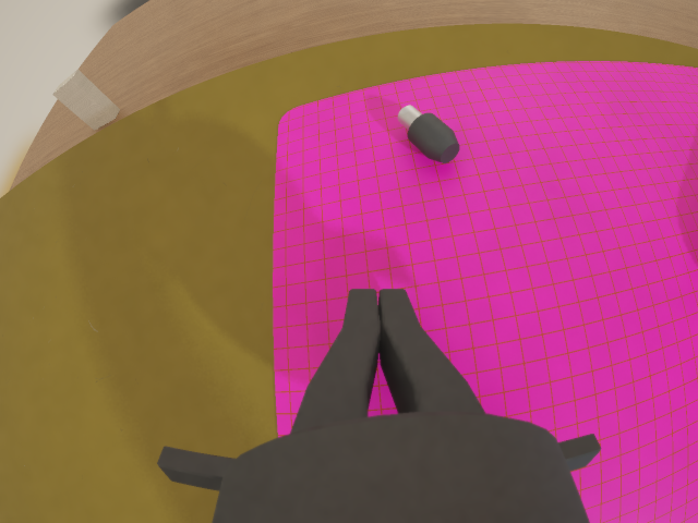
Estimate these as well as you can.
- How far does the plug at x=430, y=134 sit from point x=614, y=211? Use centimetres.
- Approximately 9.0 cm
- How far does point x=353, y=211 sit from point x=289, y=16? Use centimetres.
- Approximately 199.5 cm
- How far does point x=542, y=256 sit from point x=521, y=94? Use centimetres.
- Approximately 9.4 cm
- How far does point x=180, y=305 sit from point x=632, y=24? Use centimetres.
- Approximately 209.8 cm
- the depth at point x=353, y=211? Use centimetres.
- Approximately 14.9 cm
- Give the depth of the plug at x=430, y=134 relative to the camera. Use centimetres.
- Approximately 13.4 cm
